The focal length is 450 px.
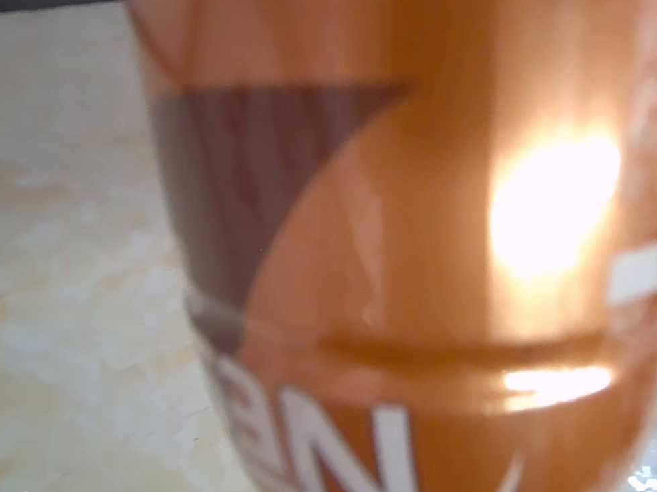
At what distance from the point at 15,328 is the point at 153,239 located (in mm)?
75

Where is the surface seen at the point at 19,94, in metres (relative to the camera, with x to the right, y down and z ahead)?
(-0.173, -0.083, 0.307)

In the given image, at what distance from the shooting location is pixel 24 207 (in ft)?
0.960

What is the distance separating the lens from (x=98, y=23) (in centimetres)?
32.3

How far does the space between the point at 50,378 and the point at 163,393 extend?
54 mm

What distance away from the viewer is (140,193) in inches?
11.81

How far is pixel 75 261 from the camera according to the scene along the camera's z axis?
288mm

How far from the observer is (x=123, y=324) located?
0.282 meters

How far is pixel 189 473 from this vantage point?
10.54 inches

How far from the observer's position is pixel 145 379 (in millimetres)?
277

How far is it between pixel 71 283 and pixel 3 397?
0.190 feet

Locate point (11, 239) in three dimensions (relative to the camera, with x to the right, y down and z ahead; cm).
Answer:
(-16.4, -0.4, 28.8)

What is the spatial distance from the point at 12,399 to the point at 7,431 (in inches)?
0.54

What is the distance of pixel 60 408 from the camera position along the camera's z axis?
0.889ft

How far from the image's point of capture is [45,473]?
10.40 inches

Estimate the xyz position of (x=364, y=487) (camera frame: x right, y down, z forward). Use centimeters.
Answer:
(0.4, 2.1, 4.3)

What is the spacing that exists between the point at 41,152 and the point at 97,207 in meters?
0.043
